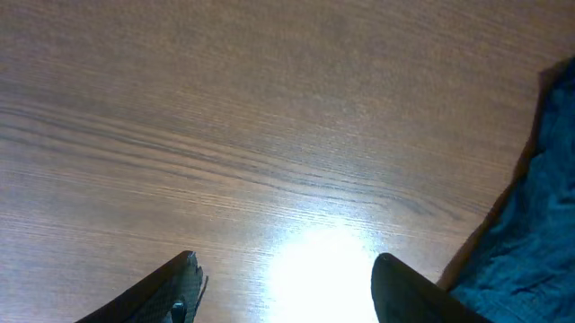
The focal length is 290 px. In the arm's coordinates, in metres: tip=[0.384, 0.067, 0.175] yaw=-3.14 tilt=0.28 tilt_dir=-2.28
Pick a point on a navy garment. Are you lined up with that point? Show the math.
Navy garment: at (516, 282)
Spot straight below the gripper: (249, 156)
Offset right in the picture ≈ 0.305 m
Offset up in the picture ≈ -0.155 m
Picture right, in the arm's axes = (cos(yaw), sin(yaw)) = (cos(-3.14), sin(-3.14)) = (-1.000, -0.002)
Picture up, in the arm's axes = (-sin(yaw), cos(yaw)) = (0.002, -1.000)
Move = offset right × picture right + offset up × picture up = 0.305 × (-1.000, -0.002) + (-0.155) × (0.002, -1.000) = (-0.305, 0.154) m
Target = tip + move = (0.384, 0.067) + (-0.305, 0.154) = (0.079, 0.221) m
Length of the move = √((-0.305)² + 0.154²) = 0.342 m
Lined up (within 0.02 m)? 0.342 ≥ 0.02, so no
